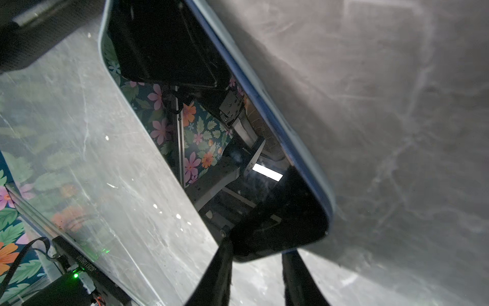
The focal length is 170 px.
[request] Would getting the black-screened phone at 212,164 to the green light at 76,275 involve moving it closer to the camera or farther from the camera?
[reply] Farther
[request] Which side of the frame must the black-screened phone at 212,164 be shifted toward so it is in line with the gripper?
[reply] Right
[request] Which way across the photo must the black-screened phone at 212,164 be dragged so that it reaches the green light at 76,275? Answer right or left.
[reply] Left
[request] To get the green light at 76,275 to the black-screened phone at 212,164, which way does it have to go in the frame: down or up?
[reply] Up
